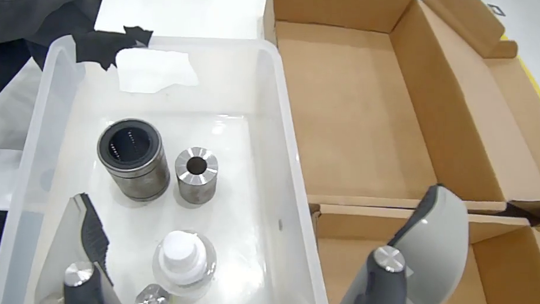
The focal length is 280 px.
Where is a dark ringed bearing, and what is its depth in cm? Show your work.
Pixel: (132, 165)
Edges: (111, 176), (162, 142)
Span in the image = sqrt((162 - 111)^2 + (176 - 142)^2) = 61 px
Real span: about 4.8 cm
Distance from the camera = focal length * real span / span in the image = 280 * 4.8 / 61 = 22.0 cm
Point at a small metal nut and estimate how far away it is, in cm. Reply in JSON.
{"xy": [152, 303], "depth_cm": 20.9}
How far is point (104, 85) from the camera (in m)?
0.28
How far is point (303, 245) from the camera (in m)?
0.19
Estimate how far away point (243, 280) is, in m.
0.27
